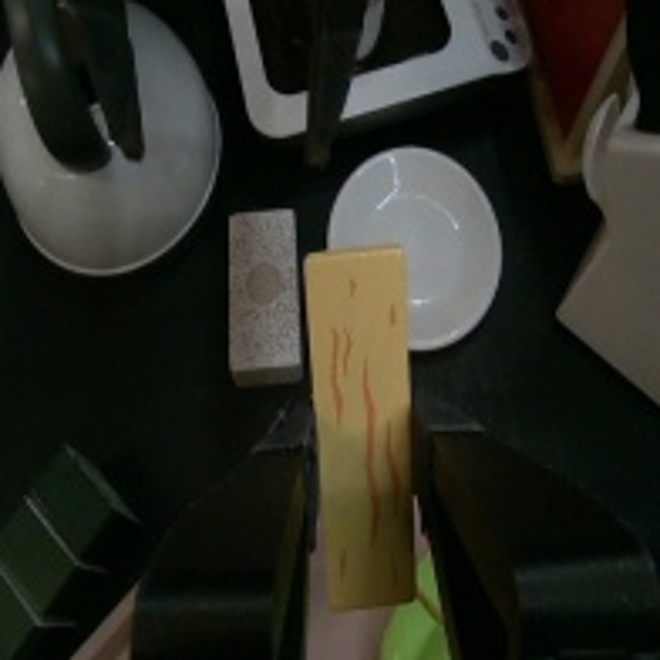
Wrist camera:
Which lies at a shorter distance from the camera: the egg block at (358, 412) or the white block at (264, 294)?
the egg block
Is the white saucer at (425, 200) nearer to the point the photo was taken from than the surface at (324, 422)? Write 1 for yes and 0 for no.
0
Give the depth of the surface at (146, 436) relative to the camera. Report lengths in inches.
about 10.5 in
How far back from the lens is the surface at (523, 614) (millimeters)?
about 70 mm
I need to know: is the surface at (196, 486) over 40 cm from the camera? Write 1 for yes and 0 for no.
0
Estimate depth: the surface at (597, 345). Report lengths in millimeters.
about 291 mm
